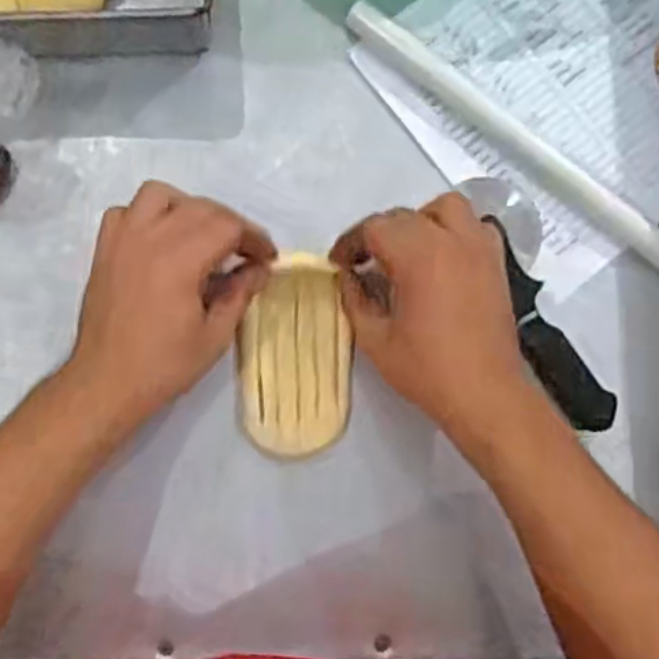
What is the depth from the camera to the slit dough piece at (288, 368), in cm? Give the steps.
Opposite edges: (295, 252), (295, 460)
Physical size across the view ≈ 12.5 cm
Size in pixels = 460 − 252 = 208 px
Focal length ≈ 900 px
Depth = focal length × physical size ÷ size in pixels = 900 × 12.5 ÷ 208 = 54.1 cm
